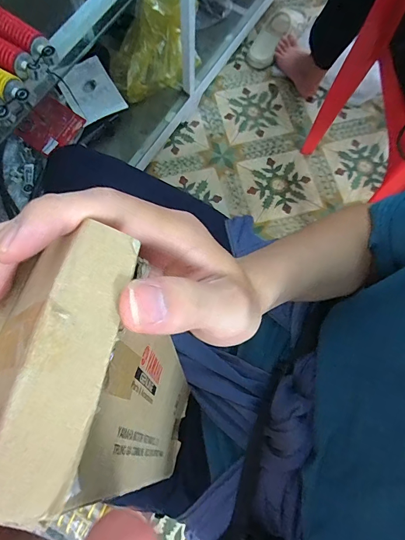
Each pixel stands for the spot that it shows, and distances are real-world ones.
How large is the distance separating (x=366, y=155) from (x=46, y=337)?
1.212 m

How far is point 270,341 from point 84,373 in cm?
34.6

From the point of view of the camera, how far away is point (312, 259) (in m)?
0.296

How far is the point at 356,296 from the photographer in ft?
1.214

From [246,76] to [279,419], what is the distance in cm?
114.8

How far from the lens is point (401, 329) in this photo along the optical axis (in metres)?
0.305

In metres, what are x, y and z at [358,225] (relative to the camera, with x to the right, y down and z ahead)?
(0.151, -0.043, 0.359)

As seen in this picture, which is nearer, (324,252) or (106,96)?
(324,252)

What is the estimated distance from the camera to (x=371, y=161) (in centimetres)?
112.1

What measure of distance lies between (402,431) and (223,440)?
8.18 inches

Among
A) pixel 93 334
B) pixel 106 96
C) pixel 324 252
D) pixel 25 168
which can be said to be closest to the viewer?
pixel 93 334

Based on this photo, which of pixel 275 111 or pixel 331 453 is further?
pixel 275 111

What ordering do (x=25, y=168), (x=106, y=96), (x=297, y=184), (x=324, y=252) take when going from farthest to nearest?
(x=297, y=184) > (x=106, y=96) > (x=25, y=168) > (x=324, y=252)

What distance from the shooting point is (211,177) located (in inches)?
42.93

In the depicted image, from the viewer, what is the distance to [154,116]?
3.505 feet

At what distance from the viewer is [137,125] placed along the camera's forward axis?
105.1 cm

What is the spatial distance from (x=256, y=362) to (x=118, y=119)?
2.729 ft

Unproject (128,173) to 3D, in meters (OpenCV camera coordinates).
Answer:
(-0.115, -0.149, 0.551)

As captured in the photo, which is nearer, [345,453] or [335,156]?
[345,453]

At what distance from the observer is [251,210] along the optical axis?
3.519ft

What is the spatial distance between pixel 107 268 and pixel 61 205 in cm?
2.8

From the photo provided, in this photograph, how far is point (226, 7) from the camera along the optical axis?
1.103 m

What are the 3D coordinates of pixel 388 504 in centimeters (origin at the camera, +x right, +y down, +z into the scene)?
(13.6, 17.1, 27.0)
